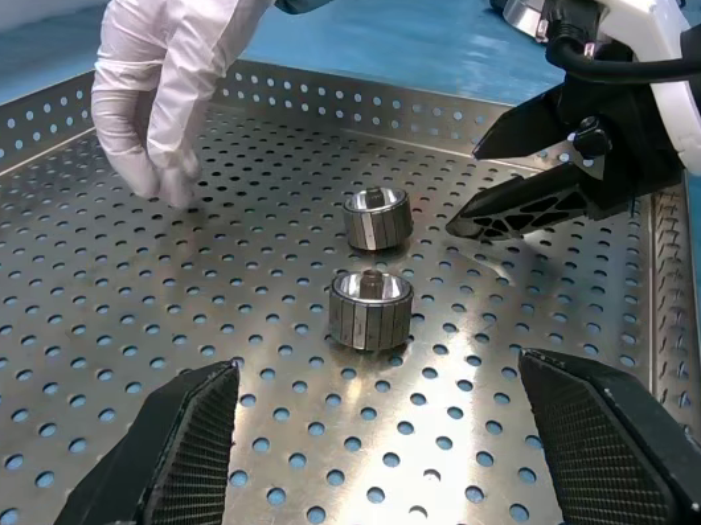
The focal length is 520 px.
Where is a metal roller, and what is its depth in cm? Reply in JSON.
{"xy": [369, 300], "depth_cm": 22.2}
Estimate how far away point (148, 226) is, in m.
0.301
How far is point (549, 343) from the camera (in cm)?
23.8
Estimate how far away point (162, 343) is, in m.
0.238
